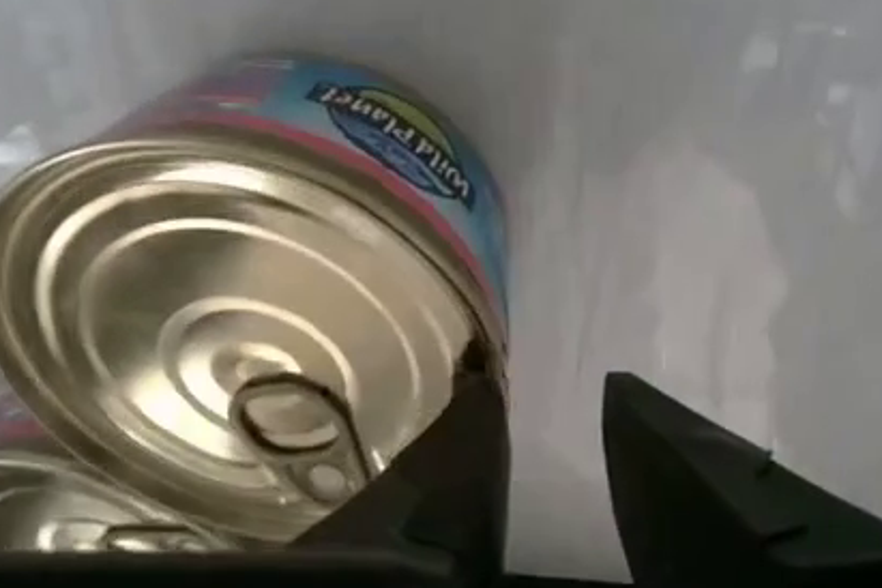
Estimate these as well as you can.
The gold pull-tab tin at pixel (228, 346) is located 5.4 centimetres from the end effector's fingertips.
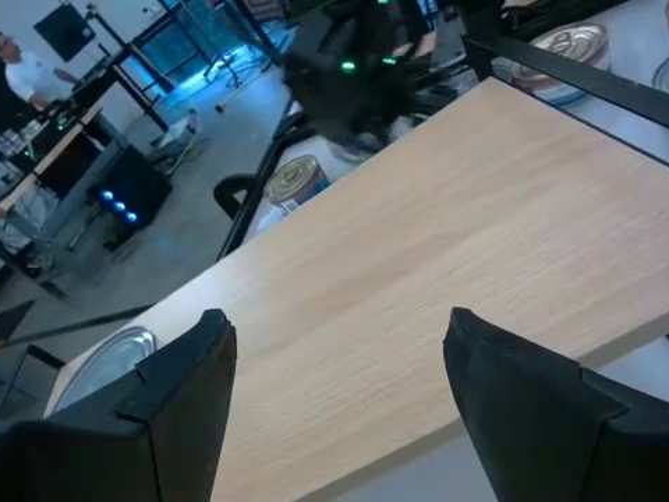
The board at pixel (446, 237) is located 12.8 centimetres from the end effector's fingertips.
